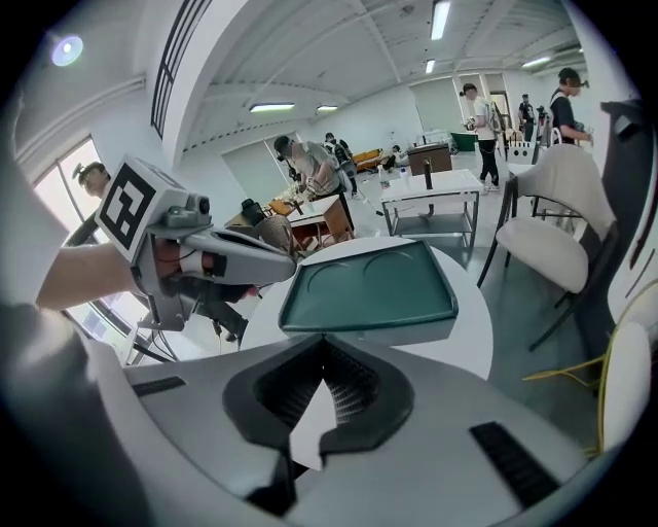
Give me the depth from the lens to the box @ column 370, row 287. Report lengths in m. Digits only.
0.219
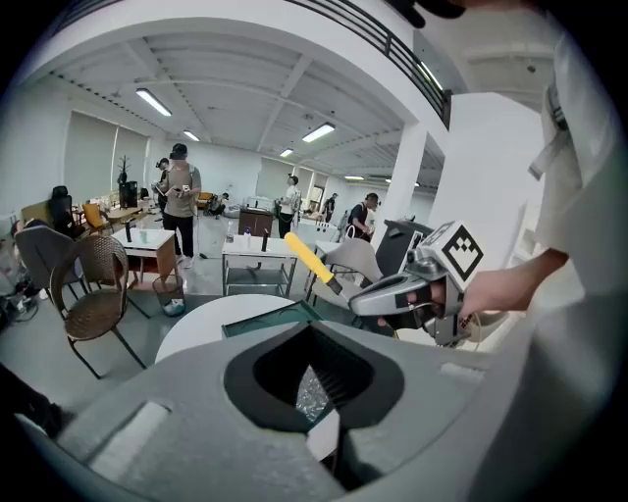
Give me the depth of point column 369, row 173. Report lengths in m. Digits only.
4.551
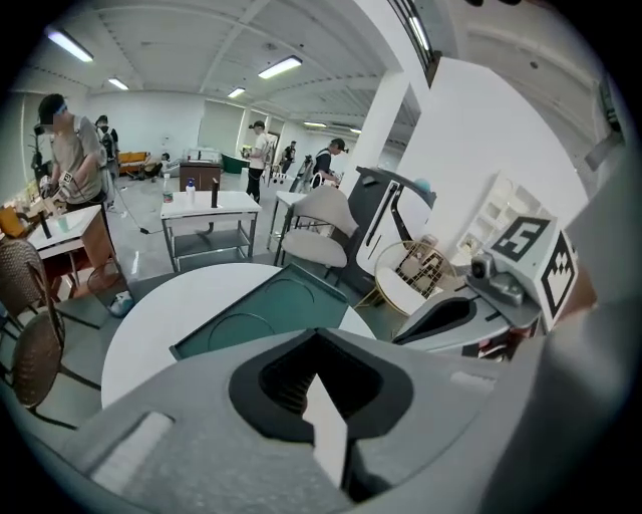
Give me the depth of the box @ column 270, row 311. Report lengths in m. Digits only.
0.211
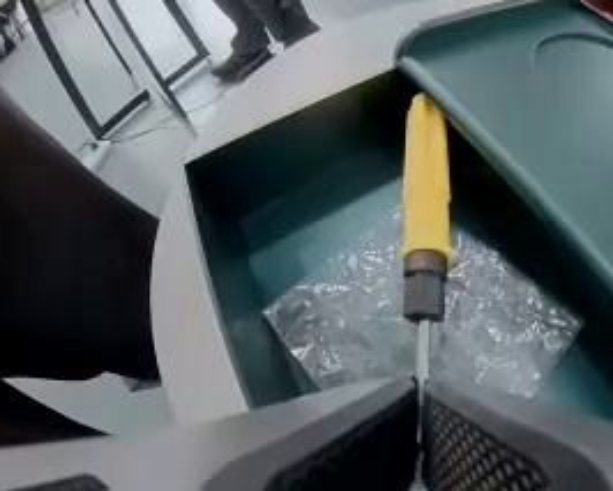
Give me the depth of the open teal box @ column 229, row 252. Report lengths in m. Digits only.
0.180
